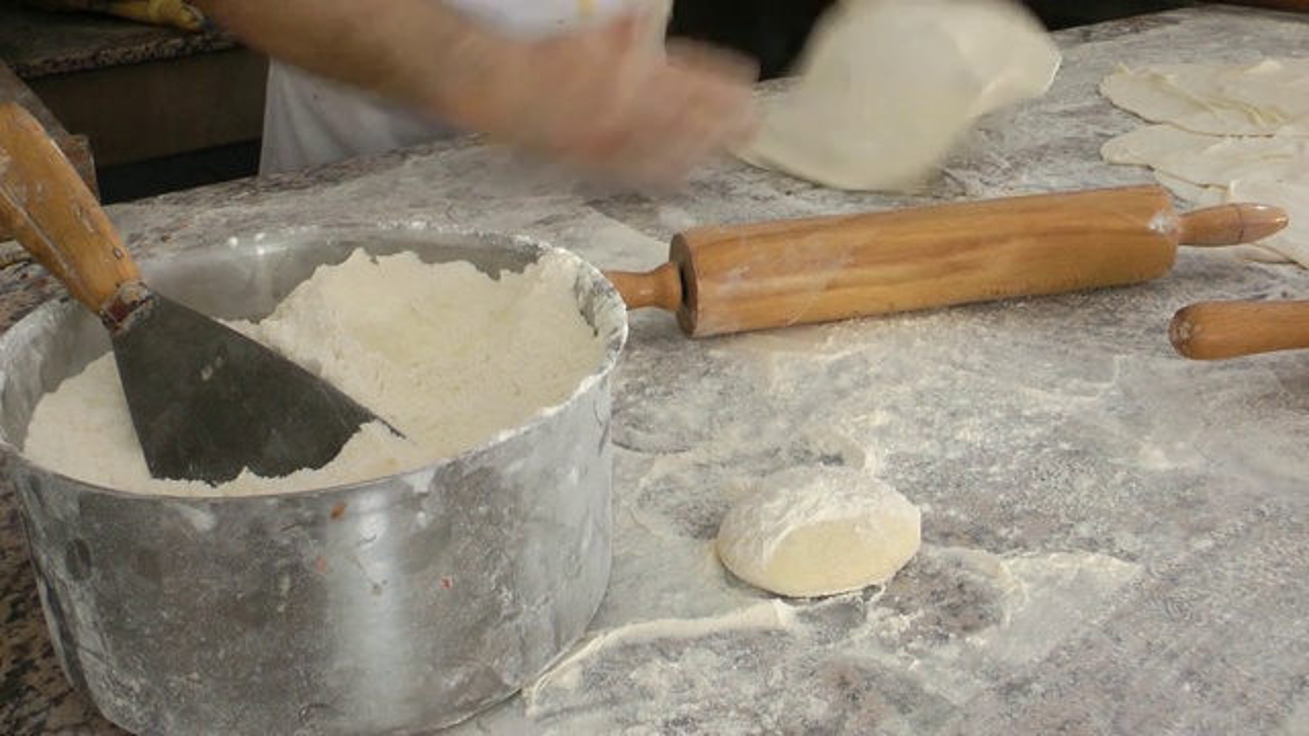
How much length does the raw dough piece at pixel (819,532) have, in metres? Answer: ~0.091 metres.
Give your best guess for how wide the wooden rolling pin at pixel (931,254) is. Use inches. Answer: ~2.1 inches.
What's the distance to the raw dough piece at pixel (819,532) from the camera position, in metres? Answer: ~0.930 metres.
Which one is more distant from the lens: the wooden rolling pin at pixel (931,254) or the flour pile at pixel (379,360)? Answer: The wooden rolling pin.
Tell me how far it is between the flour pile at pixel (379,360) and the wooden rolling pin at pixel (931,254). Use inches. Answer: ~14.7 inches.
